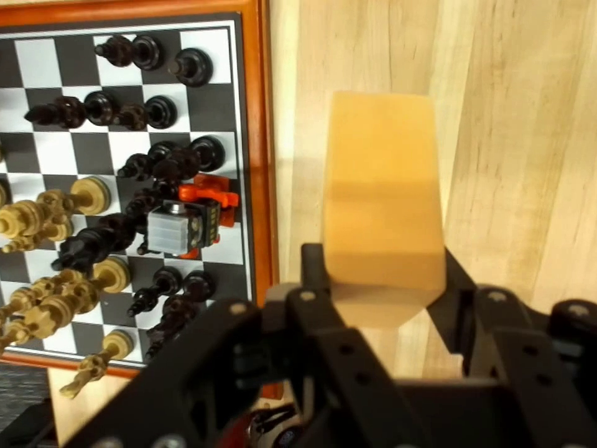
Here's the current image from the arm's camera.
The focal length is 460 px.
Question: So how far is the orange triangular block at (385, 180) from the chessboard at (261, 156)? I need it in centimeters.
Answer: 24.4cm

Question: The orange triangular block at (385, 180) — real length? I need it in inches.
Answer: It's 3.4in long.

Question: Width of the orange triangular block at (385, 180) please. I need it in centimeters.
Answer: Roughly 3.9cm.

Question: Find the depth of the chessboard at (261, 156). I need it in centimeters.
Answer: Somewhere near 38.8cm.

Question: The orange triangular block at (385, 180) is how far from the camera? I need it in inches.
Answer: I'd say 6.1in.

